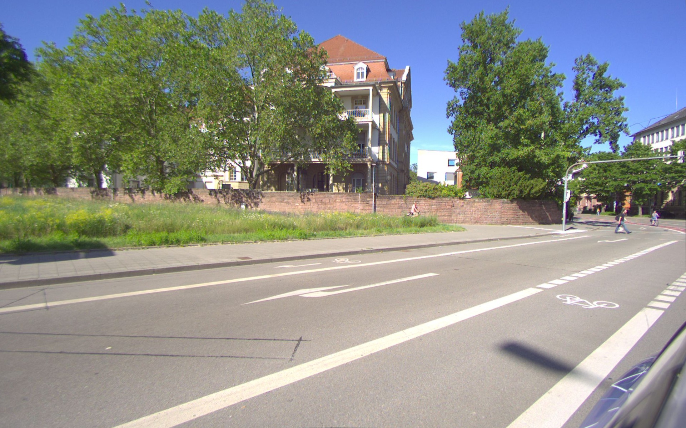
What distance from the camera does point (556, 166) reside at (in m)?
31.4

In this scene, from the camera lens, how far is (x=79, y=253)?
9.24m

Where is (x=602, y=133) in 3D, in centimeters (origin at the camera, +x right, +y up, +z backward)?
(2331, 650, -3135)

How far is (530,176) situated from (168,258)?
3145cm

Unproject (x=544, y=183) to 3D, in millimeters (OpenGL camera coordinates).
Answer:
(17810, 2229, -30606)

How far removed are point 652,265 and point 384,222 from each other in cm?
1185

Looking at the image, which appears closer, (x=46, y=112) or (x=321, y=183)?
(x=46, y=112)

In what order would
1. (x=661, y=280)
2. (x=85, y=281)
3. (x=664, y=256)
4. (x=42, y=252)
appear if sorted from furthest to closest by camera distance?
(x=664, y=256) > (x=42, y=252) > (x=661, y=280) > (x=85, y=281)

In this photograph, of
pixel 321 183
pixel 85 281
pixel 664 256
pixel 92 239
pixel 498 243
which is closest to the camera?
pixel 85 281

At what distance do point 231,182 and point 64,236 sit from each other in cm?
6026

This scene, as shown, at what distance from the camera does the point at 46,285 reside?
662cm

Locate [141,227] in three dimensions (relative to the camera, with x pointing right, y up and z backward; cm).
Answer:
(-672, -57, -1208)

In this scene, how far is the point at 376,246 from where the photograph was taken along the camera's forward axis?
42.3 ft

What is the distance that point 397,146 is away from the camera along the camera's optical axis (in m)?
51.7

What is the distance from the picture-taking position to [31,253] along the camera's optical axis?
8849 millimetres

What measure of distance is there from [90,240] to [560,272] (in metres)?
12.6

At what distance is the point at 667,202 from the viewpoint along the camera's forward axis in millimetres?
76227

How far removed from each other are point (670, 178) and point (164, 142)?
76.5 m

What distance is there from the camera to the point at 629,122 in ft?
95.0

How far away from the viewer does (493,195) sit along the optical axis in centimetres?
3873

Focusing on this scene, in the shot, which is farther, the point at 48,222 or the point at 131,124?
the point at 131,124

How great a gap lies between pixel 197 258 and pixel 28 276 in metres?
3.35

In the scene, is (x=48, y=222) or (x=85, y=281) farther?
(x=48, y=222)
